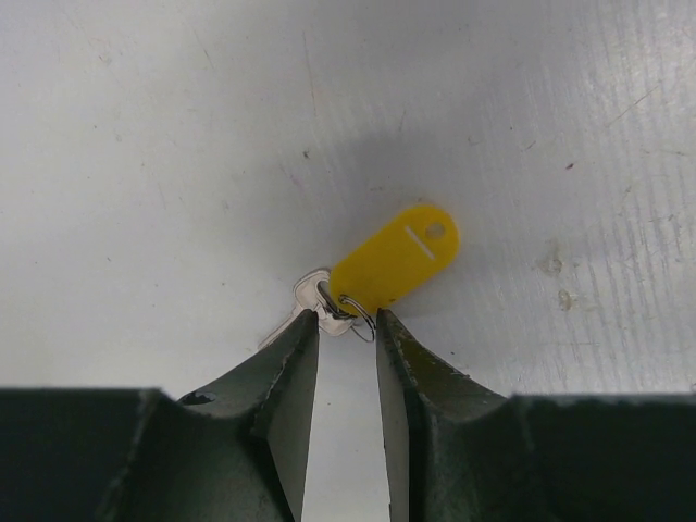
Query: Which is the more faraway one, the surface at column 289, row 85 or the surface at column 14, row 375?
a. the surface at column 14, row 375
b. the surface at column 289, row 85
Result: a. the surface at column 14, row 375
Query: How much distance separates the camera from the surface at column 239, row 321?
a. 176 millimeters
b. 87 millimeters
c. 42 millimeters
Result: a. 176 millimeters
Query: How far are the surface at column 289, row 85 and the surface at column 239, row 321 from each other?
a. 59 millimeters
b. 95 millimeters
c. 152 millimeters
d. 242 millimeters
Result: b. 95 millimeters
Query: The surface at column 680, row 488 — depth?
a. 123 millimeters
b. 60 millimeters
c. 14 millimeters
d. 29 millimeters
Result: d. 29 millimeters
